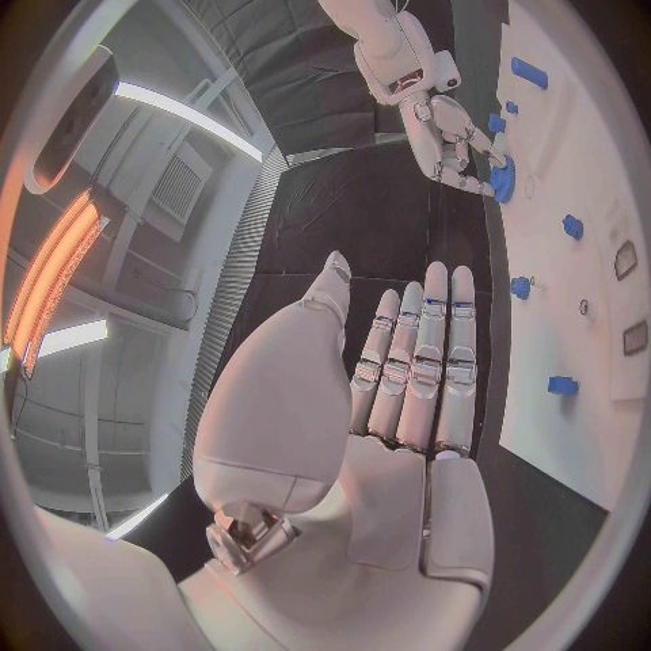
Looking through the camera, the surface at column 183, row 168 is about 1.344 meters away.
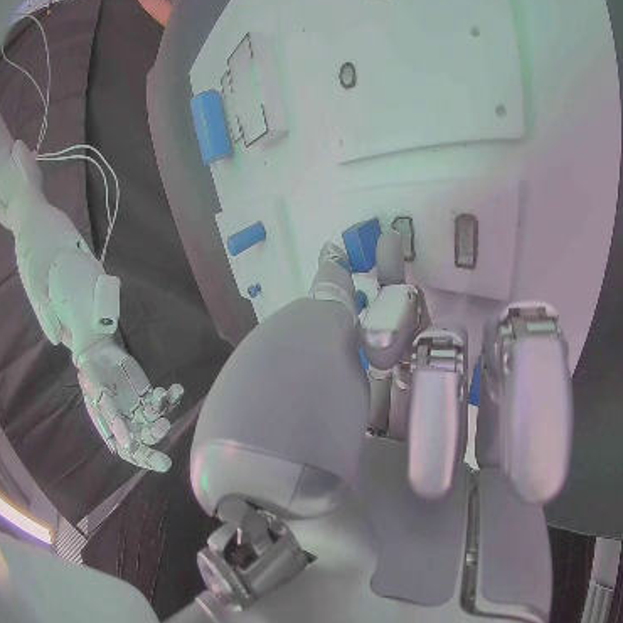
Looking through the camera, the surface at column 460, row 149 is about 0.086 meters away.
